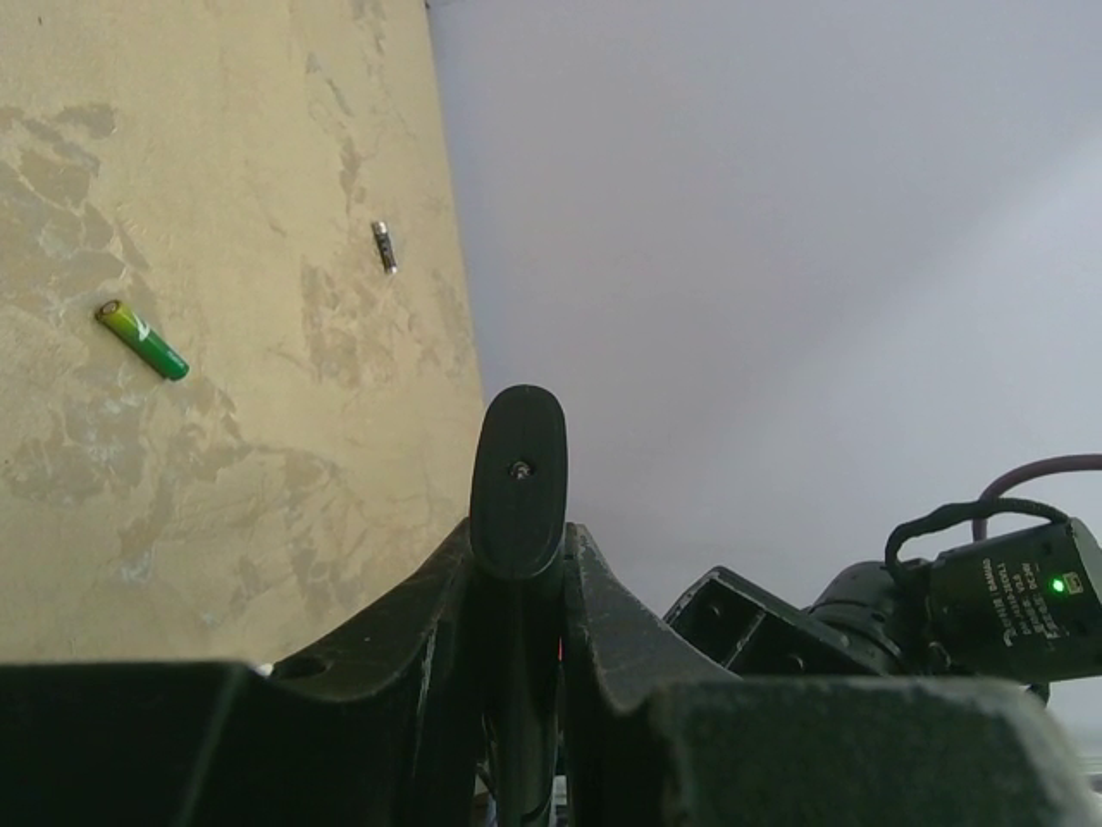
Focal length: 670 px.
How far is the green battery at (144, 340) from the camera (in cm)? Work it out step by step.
Real span ≈ 4.2 cm
Edges: (104, 305), (183, 374)
Span in pixels = √((183 − 104)² + (374 − 305)²) = 105 px
Depth = focal length × real span / span in pixels = 670 × 4.2 / 105 = 26.8 cm
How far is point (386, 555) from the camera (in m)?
0.496
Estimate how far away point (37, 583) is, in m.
0.227
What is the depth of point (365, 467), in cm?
48.3
